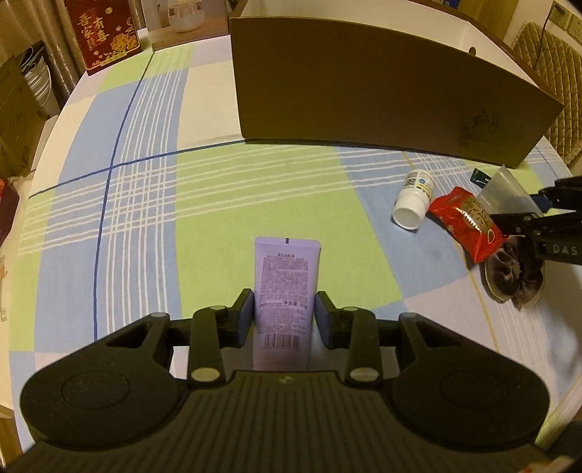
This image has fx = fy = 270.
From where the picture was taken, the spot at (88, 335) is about 0.150 m away.
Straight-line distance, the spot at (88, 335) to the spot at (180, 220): 0.118 m.
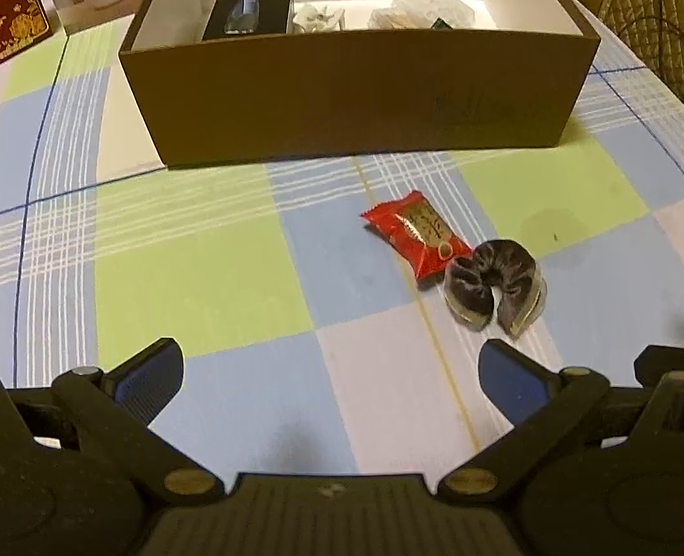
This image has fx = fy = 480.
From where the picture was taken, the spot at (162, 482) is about 0.063 m away.
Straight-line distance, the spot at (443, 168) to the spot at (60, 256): 0.317 m.
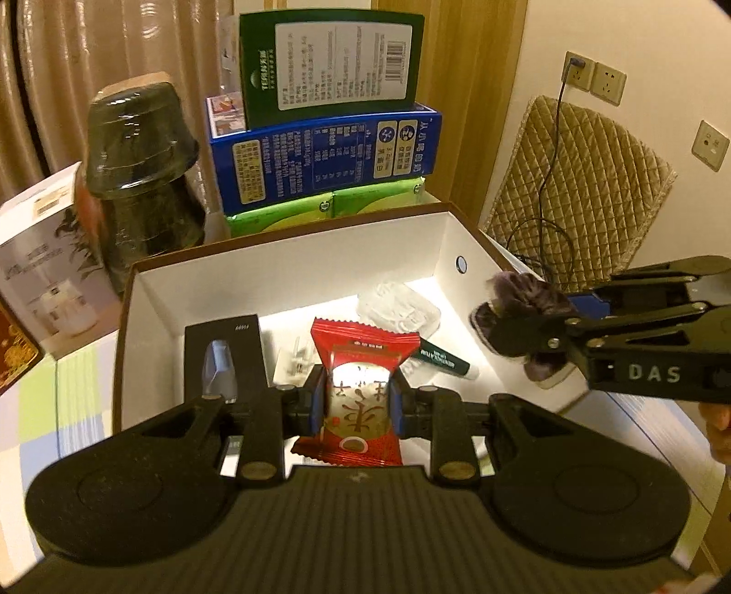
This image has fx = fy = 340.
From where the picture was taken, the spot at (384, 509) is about 0.050 m away.
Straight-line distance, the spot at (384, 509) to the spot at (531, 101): 0.946 m.
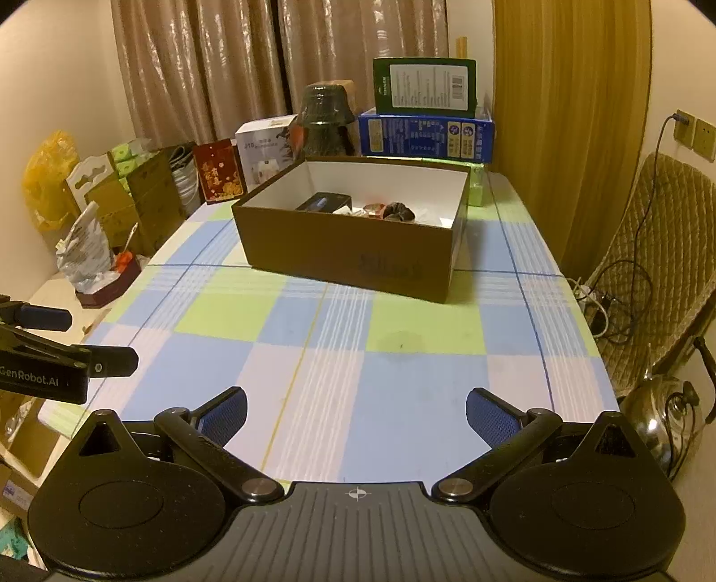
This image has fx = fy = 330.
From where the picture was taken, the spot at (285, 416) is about 0.336 m away.
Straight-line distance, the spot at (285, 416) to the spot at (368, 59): 1.649 m.
